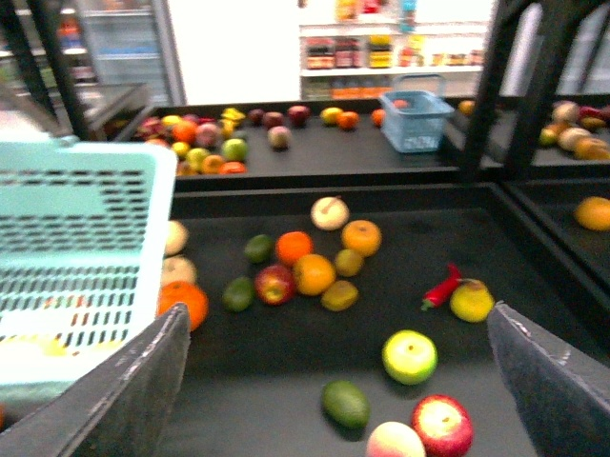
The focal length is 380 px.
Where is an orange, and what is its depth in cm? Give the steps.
Location: (315, 273)
Edge pixels: (309, 254), (319, 293)
Size in pixels = √((319 - 309)² + (293 - 254)²) = 40 px
True size ≈ 8.1 cm
Distance = focal length × true size / size in pixels = 380 × 8.1 / 40 = 77.0 cm
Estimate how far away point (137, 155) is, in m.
0.47
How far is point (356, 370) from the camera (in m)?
0.64
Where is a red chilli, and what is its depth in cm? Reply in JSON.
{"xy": [437, 295], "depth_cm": 75.5}
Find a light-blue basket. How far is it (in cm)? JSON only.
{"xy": [414, 129], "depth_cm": 136.8}
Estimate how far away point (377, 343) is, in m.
0.68
